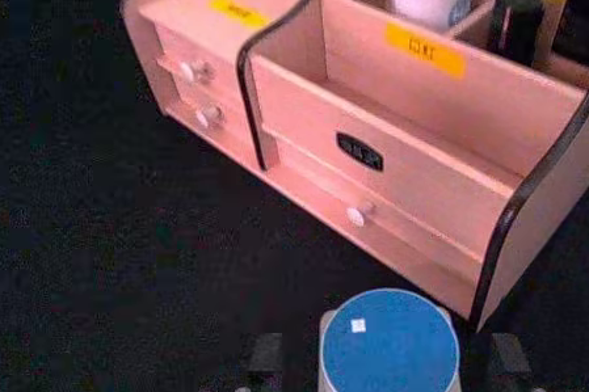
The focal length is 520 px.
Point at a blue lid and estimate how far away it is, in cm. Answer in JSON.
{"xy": [390, 346], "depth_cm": 19.8}
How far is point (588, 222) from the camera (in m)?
0.31
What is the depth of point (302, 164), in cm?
31.4
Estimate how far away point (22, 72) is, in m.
0.43
